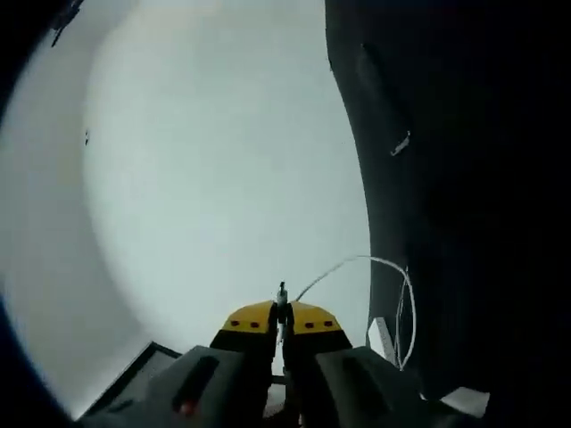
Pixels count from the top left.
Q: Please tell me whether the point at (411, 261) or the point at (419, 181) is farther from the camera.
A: the point at (411, 261)
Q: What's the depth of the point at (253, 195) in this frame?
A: 57.5 centimeters
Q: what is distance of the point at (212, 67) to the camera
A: 48.8 centimeters
